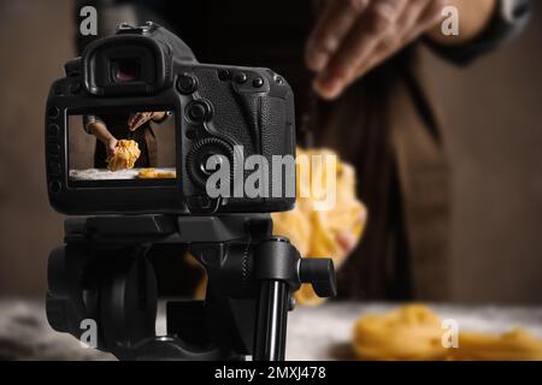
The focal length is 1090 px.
Depth of the camera body from the viewer? Measure in inches. Reply in plain English. 26 inches from the camera.
Measure longest side of the camera body. Measure in inches. Reply in plain English. Looks like 6 inches.
I want to know how far the tripod is from the camera. Measure in inches. Reply in plain English. 28 inches, roughly.
